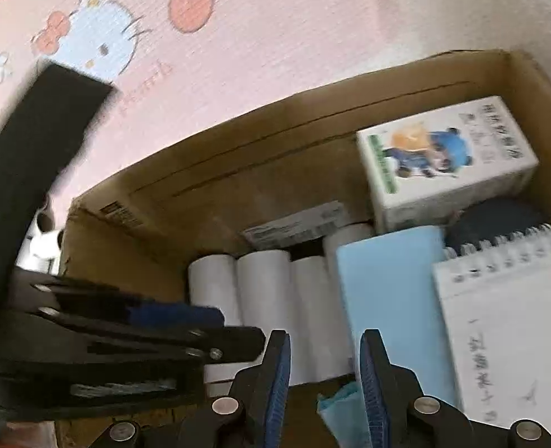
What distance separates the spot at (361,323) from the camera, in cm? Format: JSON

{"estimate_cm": 18.0}

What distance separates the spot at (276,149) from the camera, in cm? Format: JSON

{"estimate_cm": 22.7}

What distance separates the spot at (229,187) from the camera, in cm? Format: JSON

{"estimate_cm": 25.0}

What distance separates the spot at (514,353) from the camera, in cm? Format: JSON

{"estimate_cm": 13.8}

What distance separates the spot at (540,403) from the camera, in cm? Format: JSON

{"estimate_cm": 12.2}

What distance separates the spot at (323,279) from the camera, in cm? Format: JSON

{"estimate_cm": 28.4}

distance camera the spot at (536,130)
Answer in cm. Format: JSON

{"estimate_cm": 16.7}

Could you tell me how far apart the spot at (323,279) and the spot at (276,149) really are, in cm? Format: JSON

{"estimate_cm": 11.8}

